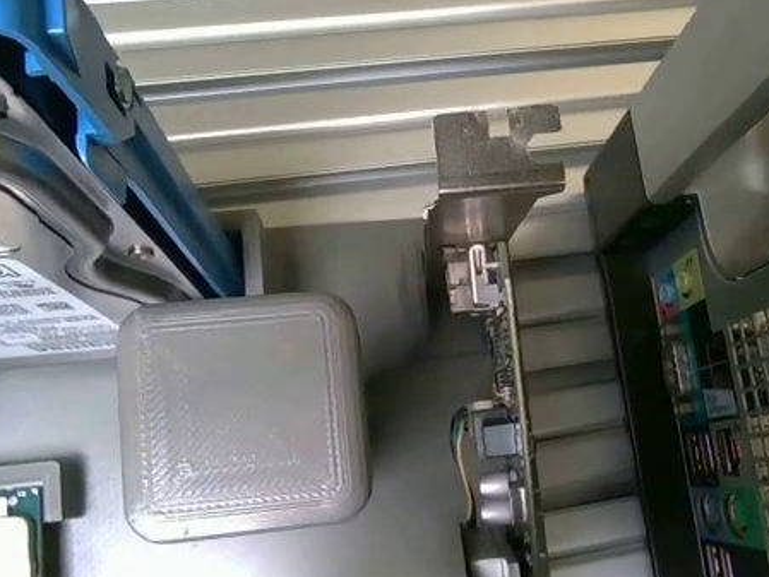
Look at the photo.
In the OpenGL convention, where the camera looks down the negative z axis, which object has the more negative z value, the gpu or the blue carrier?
the gpu
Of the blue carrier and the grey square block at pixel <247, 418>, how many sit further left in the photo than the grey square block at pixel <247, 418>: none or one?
one
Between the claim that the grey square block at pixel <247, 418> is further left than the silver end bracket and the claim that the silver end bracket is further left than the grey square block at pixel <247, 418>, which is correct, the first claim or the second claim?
the first claim
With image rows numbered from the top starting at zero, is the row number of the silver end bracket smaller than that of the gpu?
yes
